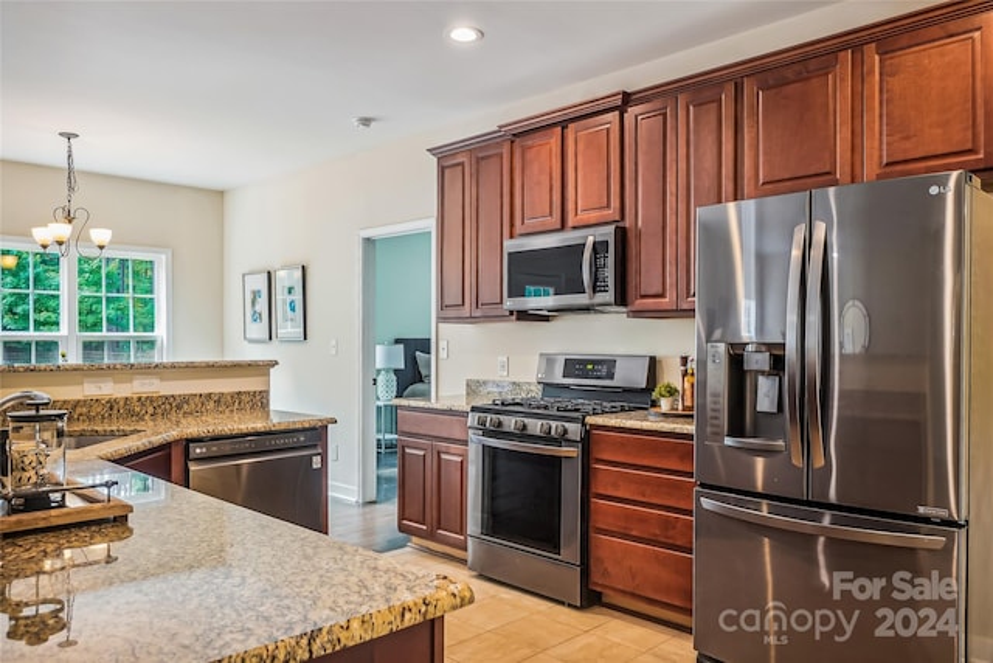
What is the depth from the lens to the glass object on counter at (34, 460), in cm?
148.5
